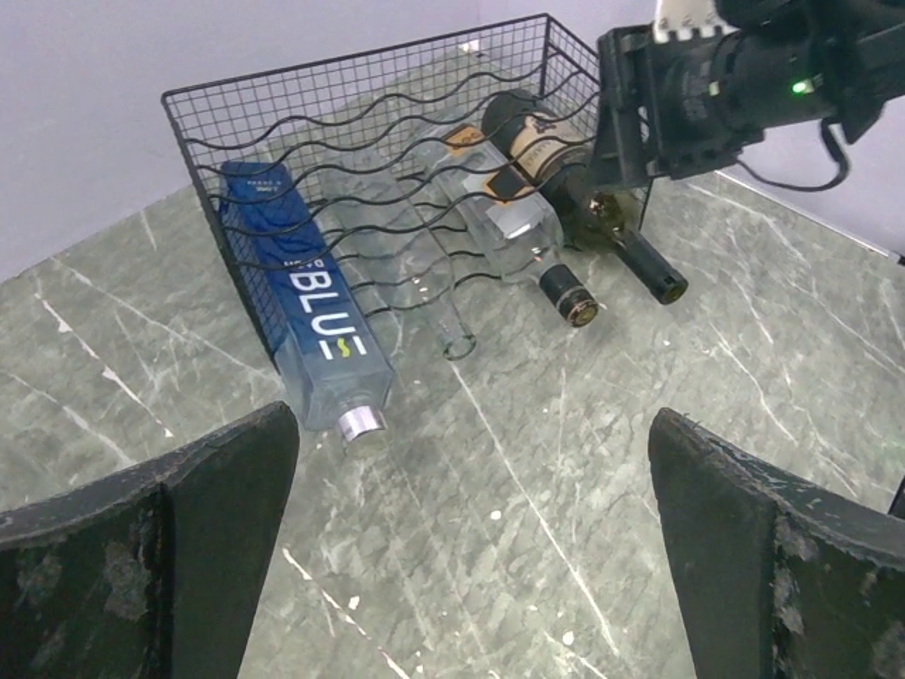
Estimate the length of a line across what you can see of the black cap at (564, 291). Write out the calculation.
Physical span ~ 5.5 cm
Opposite edges: (547, 270), (590, 321)
Span in pixels = sqrt((590 - 547)**2 + (321 - 270)**2) = 67 px
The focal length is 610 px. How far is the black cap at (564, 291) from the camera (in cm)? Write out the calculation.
Depth = focal length * physical span / span in pixels = 610 * 5.5 / 67 = 50.1 cm
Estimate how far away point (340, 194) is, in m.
0.618
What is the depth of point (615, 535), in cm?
43.7
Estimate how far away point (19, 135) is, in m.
0.504
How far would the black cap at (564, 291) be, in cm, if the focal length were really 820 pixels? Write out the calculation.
Depth = focal length * physical span / span in pixels = 820 * 5.5 / 67 = 67.3 cm
